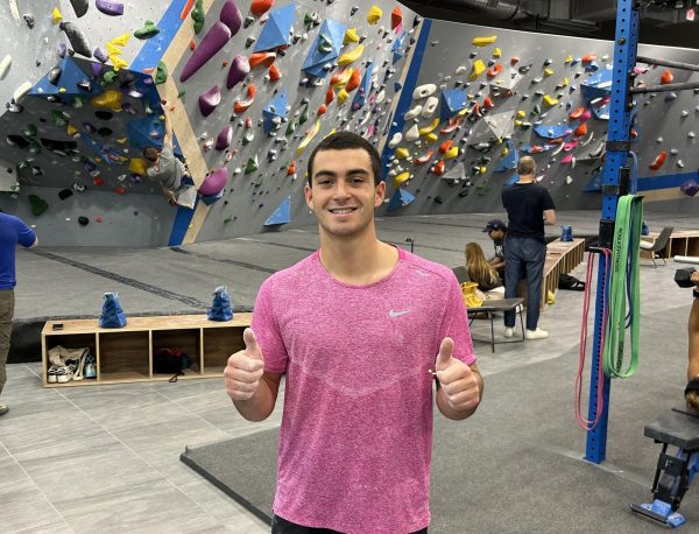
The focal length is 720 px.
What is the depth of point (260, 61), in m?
8.46
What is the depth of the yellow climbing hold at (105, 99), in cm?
728.5
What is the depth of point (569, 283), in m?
9.09
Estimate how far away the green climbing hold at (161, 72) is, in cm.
720.3
